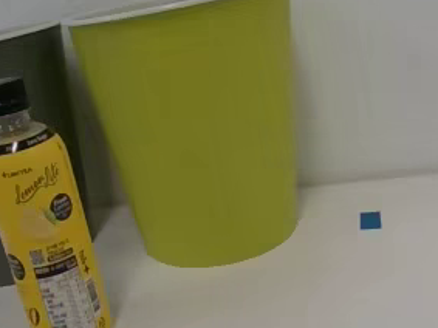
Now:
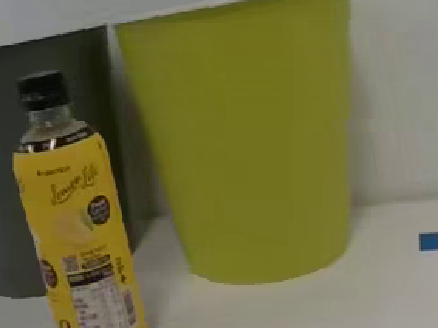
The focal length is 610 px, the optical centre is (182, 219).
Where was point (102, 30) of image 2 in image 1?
[57, 29]
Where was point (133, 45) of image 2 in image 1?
[87, 47]
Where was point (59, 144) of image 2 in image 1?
[21, 147]
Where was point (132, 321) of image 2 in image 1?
[96, 307]
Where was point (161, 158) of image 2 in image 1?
[118, 152]
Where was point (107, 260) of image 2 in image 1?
[70, 253]
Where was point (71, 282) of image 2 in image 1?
[38, 274]
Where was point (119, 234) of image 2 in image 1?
[82, 228]
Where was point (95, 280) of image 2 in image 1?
[60, 272]
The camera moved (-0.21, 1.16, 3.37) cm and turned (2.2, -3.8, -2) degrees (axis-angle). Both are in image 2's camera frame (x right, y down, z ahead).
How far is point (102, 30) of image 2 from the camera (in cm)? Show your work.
Match in image 1: (57, 29)
Lens distortion: small
Without the rotation = (57, 29) rotated by (-2.2, 3.8, 2) degrees = (106, 53)
Parallax in y = 53 − 30 = 23 px
Pixels from centre = 53 − 219 = -166 px
Depth = (focal length × move down − pixels from centre × move ahead) ÷ parallax = (610 × 1.16 − (-166) × 3.37) ÷ 23 = (707.6 − (-559.42)) ÷ 23 = 1267.02 ÷ 23 = 55.1 cm
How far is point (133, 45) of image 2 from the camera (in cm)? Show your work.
Match in image 1: (87, 47)
Lens distortion: small
Without the rotation = (87, 47) rotated by (-2.2, 3.8, 2) degrees = (134, 71)
Parallax in y = 71 − 45 = 26 px
Pixels from centre = 71 − 219 = -148 px
Depth = (focal length × move down − pixels from centre × move ahead) ÷ parallax = (610 × 1.16 − (-148) × 3.37) ÷ 26 = (707.6 − (-498.76)) ÷ 26 = 1206.36 ÷ 26 = 46.4 cm
